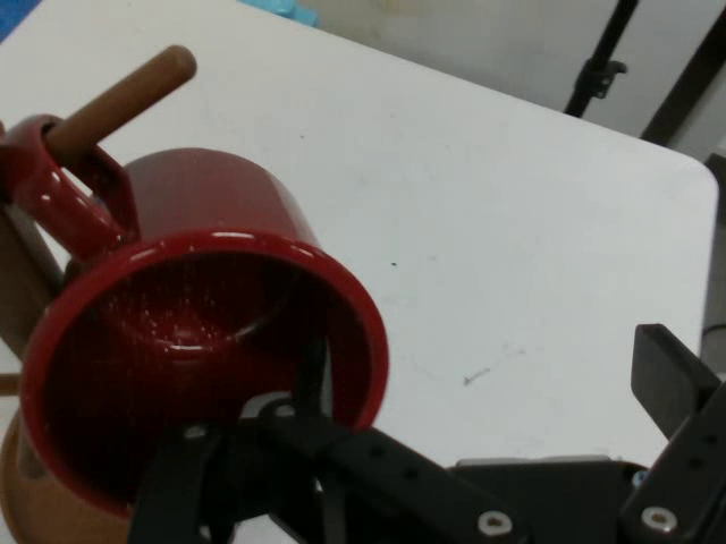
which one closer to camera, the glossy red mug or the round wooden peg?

The round wooden peg.

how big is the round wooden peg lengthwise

4.6 centimeters.

